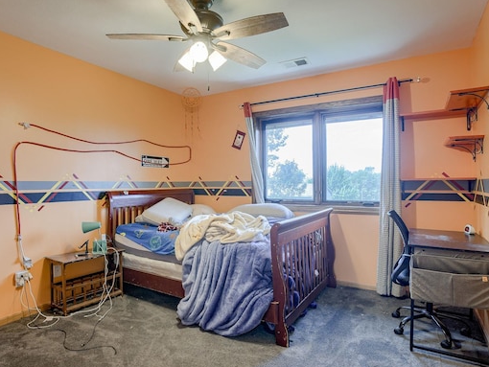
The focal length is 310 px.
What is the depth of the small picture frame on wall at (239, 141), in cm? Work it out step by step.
Opposite edges: (241, 131), (235, 149)
Real span ≈ 26.8 cm
Apparent span = √((241 − 235)² + (149 − 131)²) = 19 px
Depth = focal length × real span / apparent span = 310 × 26.8 / 19 = 437.3 cm
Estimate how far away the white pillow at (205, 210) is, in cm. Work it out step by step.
Opposite edges: (191, 214), (216, 211)
Real span ≈ 33.3 cm
Apparent span = √((216 − 191)² + (214 − 211)²) = 25 px
Depth = focal length × real span / apparent span = 310 × 33.3 / 25 = 412.9 cm
